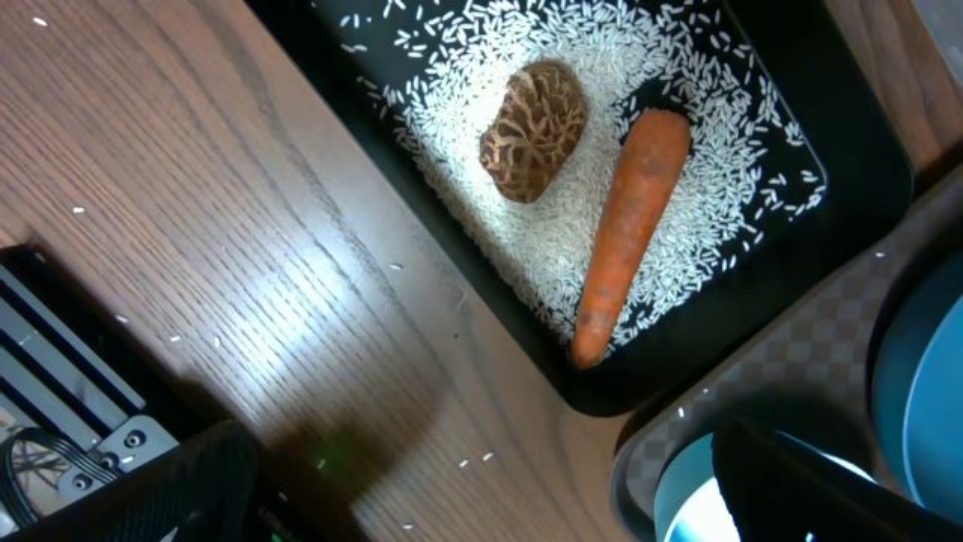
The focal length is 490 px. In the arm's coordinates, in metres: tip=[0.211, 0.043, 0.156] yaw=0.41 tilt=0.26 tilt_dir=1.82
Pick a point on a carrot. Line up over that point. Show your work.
Carrot: at (656, 143)
Spot straight below the gripper: (470, 274)
Gap right in the picture: about 0.083 m
Gap up in the picture: about 0.065 m
Picture right, in the arm's axes = (cos(yaw), sin(yaw)) = (cos(0.41), sin(0.41)) = (0.917, 0.399)
Picture up, in the arm's axes = (-sin(yaw), cos(yaw)) = (-0.399, 0.917)
Move = gap right * picture right + gap up * picture up = 0.083 * (0.917, 0.399) + 0.065 * (-0.399, 0.917) = (0.050, 0.093) m
New position = tip + move = (0.211, 0.043) + (0.050, 0.093) = (0.261, 0.136) m
Length of the move = sqrt(0.050^2 + 0.093^2) = 0.106 m
Lined up already (within 0.02 m)? 0.106 >= 0.02, so no
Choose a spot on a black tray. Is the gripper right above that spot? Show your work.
Black tray: at (677, 351)
Spot straight below the gripper: (470, 274)
Gap right in the picture: about 0.110 m
Gap up in the picture: about -0.040 m
Picture right, in the arm's axes = (cos(yaw), sin(yaw)) = (cos(0.41), sin(0.41)) = (0.917, 0.399)
Picture up, in the arm's axes = (-sin(yaw), cos(yaw)) = (-0.399, 0.917)
Move = gap right * picture right + gap up * picture up = 0.110 * (0.917, 0.399) + (-0.040) * (-0.399, 0.917) = (0.117, 0.007) m
New position = tip + move = (0.211, 0.043) + (0.117, 0.007) = (0.328, 0.050) m
Length of the move = sqrt(0.117^2 + 0.007^2) = 0.117 m
Lined up (within 0.02 m)? 0.117 >= 0.02, so no
